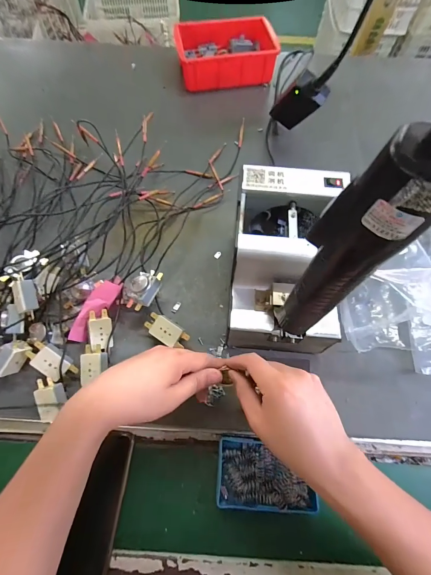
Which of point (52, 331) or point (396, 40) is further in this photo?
point (396, 40)

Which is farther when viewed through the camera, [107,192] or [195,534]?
[107,192]

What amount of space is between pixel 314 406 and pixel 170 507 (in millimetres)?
231

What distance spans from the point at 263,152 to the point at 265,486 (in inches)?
20.74

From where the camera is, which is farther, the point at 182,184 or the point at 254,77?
the point at 254,77

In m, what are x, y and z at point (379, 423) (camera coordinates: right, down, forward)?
(0.201, 0.166, 0.353)

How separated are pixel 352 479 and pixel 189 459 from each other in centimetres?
20.5

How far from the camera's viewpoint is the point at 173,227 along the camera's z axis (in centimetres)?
46.3

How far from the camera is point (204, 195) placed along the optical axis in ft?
1.608

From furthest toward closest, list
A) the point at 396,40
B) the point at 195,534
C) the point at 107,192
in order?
the point at 396,40, the point at 107,192, the point at 195,534

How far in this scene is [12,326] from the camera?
14.28 inches

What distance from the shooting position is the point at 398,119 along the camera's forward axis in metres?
0.684

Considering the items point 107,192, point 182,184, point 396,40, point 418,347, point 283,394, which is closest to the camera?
point 283,394

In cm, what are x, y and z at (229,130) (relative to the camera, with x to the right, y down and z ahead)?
(2.8, -32.5, 59.6)

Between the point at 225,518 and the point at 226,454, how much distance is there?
0.067 metres

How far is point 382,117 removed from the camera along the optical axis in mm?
706

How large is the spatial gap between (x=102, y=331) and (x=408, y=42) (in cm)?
200.5

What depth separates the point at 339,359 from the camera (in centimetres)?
38.6

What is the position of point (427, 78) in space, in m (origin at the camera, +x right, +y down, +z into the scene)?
(0.456, -0.451, 0.621)

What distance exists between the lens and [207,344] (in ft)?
1.277

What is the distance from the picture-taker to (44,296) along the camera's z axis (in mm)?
374

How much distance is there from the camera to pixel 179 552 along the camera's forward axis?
12.80 inches

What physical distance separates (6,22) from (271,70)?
1.808 meters
